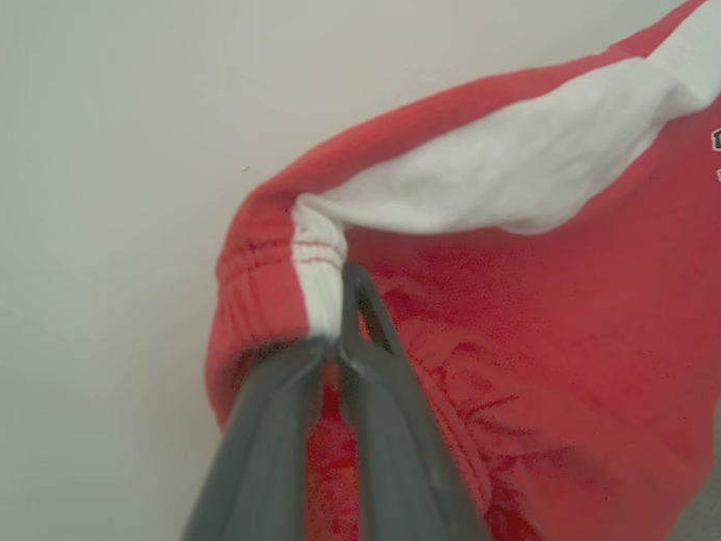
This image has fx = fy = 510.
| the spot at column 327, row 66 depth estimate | 22.3 cm |
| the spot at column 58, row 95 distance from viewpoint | 15.3 cm |
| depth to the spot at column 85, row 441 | 19.4 cm |
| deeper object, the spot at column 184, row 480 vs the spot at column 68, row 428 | the spot at column 184, row 480 |
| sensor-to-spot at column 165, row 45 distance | 17.3 cm |
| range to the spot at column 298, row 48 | 21.0 cm |
